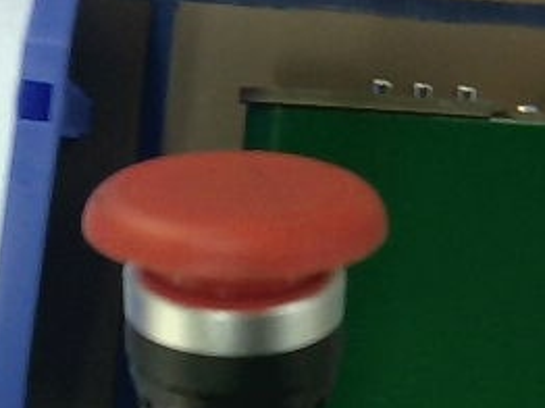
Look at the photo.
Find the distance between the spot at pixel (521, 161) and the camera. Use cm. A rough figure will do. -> 33 cm
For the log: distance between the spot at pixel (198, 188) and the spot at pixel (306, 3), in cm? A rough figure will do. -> 27 cm
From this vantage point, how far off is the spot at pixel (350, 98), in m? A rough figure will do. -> 0.32 m
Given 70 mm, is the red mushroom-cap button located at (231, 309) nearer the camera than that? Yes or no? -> No
